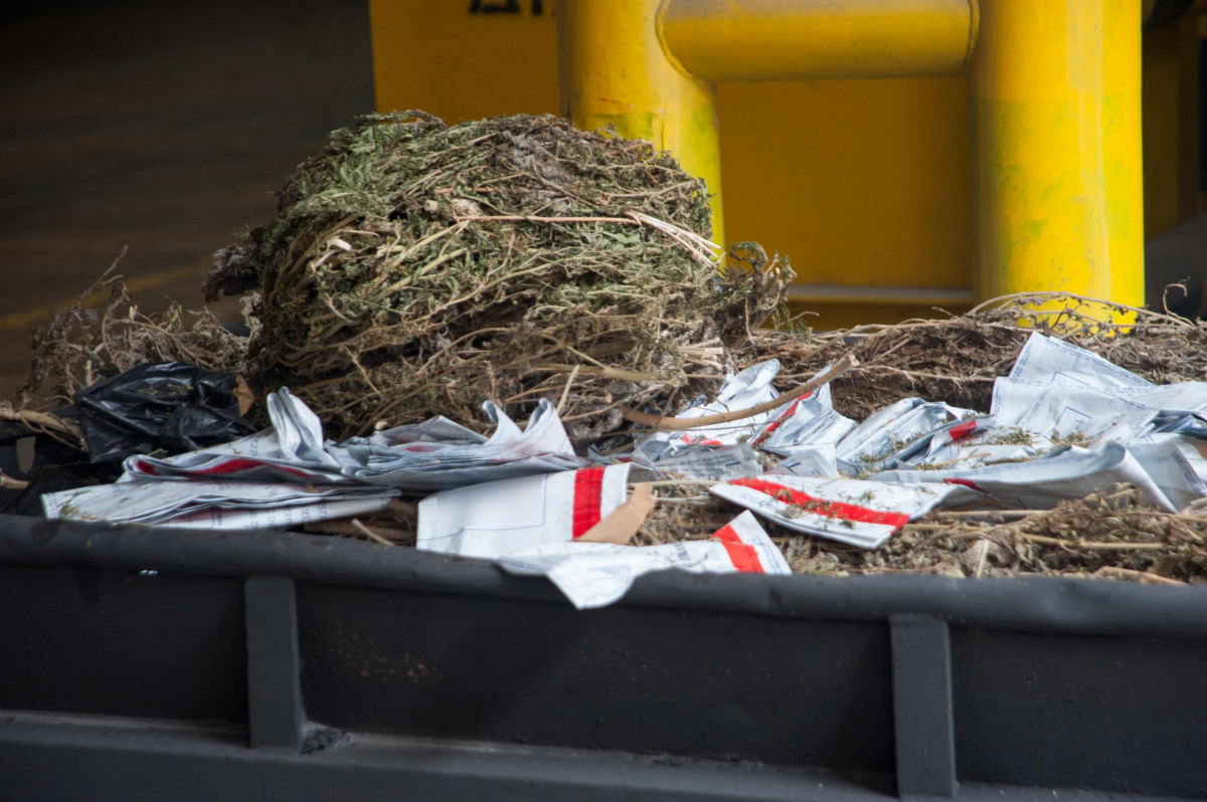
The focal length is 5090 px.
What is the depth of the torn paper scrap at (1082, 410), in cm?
686.2
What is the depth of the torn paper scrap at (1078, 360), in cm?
701.2
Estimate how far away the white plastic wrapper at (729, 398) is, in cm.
694.4
